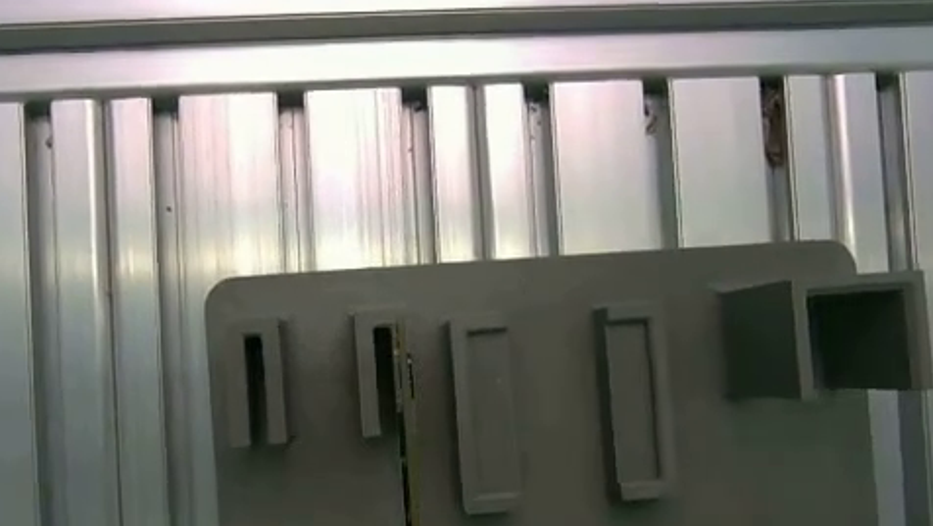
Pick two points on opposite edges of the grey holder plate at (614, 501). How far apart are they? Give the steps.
Actual size ≈ 20.5 cm
Opposite edges: (222, 518), (872, 480)
Size in the image = √((872 - 222)² + (518 - 480)²) = 651 px
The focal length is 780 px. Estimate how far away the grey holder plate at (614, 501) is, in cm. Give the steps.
Distance = focal length × actual size / size in the image = 780 × 20.5 / 651 = 24.6 cm
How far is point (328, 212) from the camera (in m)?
0.25
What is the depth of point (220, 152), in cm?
24.7
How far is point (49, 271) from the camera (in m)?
0.24
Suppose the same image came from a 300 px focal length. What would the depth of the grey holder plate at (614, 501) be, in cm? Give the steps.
Distance = focal length × actual size / size in the image = 300 × 20.5 / 651 = 9.4 cm
